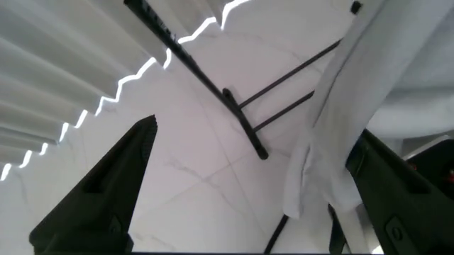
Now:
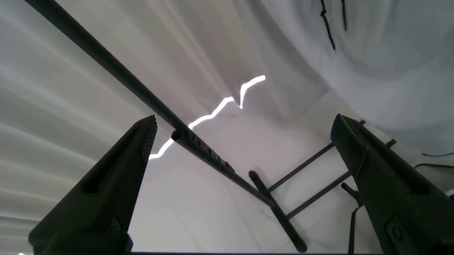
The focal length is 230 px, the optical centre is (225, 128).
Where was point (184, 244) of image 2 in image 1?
[159, 154]
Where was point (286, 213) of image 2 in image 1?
[253, 127]
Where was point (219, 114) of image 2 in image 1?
[200, 35]
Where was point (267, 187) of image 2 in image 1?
[239, 103]
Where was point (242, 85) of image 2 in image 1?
[226, 4]
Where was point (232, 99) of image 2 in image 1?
[214, 20]
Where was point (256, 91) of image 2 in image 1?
[239, 12]
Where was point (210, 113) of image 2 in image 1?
[191, 34]
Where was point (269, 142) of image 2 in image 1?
[246, 63]
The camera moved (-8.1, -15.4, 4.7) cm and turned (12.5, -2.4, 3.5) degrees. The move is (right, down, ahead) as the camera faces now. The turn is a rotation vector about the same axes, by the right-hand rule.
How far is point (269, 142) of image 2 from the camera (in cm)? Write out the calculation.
Match in image 1: (246, 63)
Lens distortion: small
With the camera's turn undone = (246, 63) rotated by (-12.5, 2.4, -3.5) degrees = (252, 113)
Shift in y = 113 − 142 = -29 px
Pixels from centre = 113 − 128 = -15 px
Depth = (focal length × move down − pixels from centre × move ahead) / shift = (230 × (-15.4) − (-15) × 4.7) / (-29) = (-3542 − (-70.5)) / (-29) = -3471.5 / (-29) = 119.7 cm
